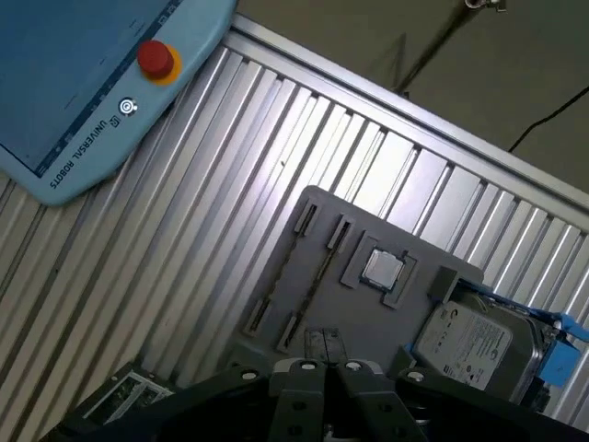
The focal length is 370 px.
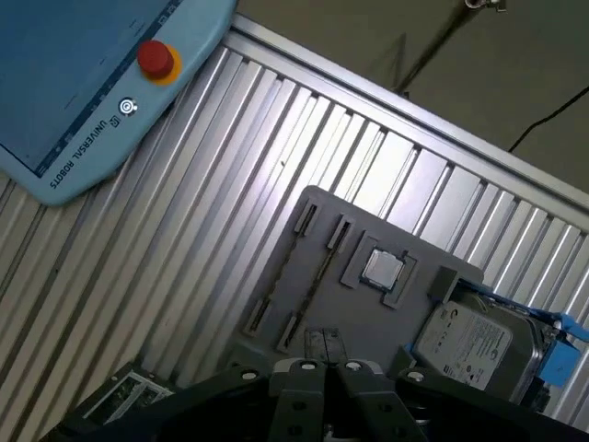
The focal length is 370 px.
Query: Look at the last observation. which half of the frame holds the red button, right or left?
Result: left
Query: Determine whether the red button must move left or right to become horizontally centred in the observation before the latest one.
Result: right
